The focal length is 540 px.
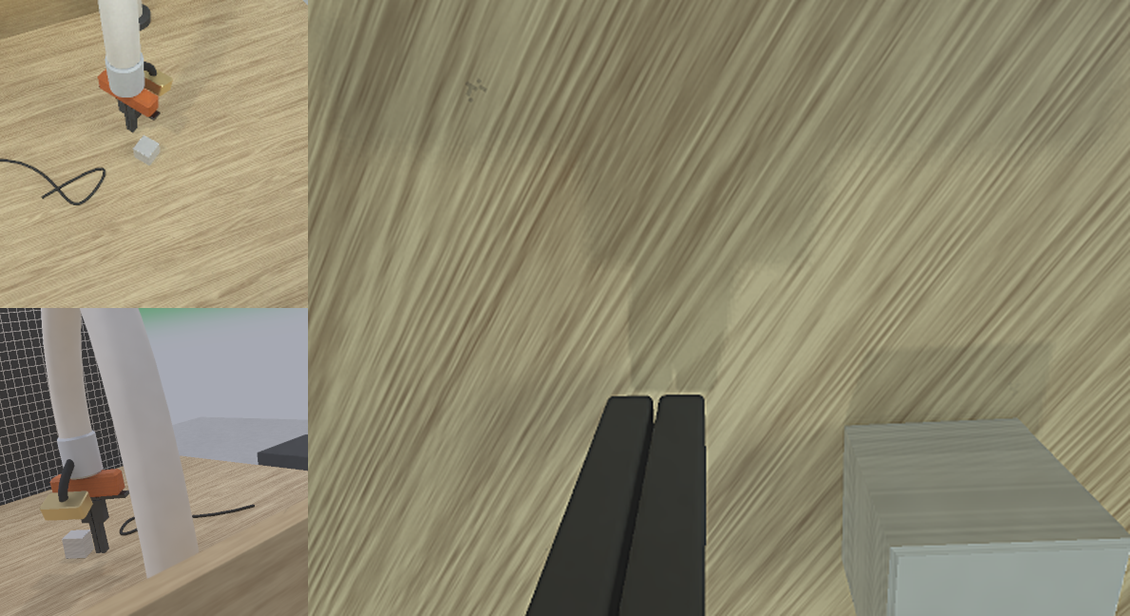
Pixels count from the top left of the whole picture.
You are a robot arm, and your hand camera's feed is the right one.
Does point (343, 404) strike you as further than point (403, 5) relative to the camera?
Yes

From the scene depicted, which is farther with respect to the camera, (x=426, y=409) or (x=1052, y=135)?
(x=426, y=409)

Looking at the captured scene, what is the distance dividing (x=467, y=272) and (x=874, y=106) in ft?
0.263

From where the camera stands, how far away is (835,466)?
0.380 feet

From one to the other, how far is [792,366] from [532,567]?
7.9 cm

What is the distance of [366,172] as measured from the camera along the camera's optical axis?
0.317 feet

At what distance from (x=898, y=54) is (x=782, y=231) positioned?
0.114 feet

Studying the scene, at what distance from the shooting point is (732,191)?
0.317 feet

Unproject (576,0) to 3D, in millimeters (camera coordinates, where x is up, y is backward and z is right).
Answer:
(50, -87, -23)

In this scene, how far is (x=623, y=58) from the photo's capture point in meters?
0.090

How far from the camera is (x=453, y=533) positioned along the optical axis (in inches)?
4.86

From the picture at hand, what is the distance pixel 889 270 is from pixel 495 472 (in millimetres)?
94

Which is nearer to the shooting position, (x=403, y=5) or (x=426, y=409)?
(x=403, y=5)

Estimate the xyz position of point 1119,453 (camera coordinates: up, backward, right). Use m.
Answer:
(-0.031, -0.114, 0.085)

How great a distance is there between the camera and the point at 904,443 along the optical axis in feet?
0.342

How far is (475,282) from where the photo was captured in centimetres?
10.3

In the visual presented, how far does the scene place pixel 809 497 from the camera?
11.9 centimetres
